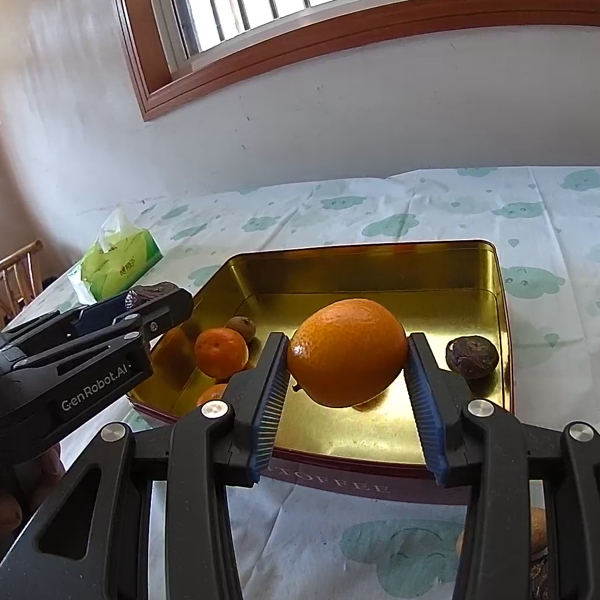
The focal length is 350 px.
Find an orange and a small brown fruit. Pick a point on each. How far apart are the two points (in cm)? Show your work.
Orange: pixel (349, 349), depth ≈ 10.1 cm
Small brown fruit: pixel (239, 324), depth ≈ 27.2 cm
Gap across the image ≈ 9.3 cm
Depth gap = 27.2 - 10.1 = 17.1 cm
Straight-line distance = √(gap across the image² + depth gap²) = √(9.3² + 17.1²) = 19.5 cm
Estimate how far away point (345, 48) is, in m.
0.56
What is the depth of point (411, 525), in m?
0.13
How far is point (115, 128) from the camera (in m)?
0.90
